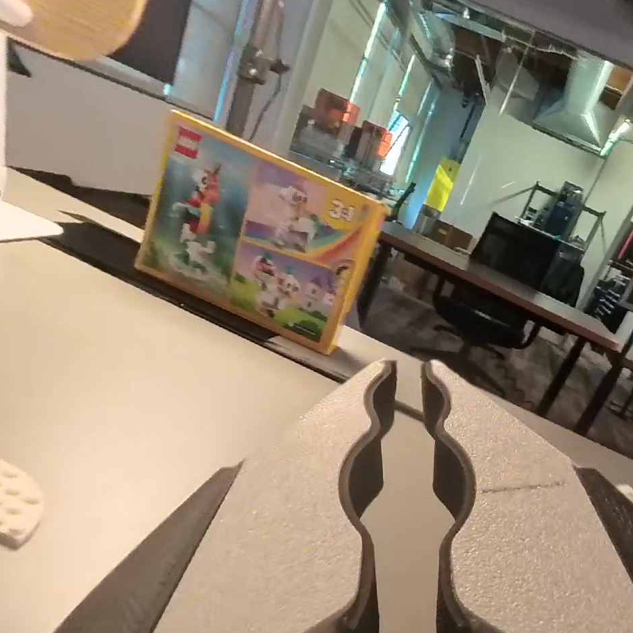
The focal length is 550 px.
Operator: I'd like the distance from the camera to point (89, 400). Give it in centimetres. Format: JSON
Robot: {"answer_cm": 31.2}
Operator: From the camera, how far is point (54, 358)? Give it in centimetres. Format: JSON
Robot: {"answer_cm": 34.7}
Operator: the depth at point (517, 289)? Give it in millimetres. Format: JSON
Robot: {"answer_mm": 2332}
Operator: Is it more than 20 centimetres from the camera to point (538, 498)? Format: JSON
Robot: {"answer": false}
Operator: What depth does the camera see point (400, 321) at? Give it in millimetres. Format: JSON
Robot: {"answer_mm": 4231}
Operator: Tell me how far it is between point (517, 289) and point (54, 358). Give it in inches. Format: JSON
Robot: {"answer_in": 88.3}
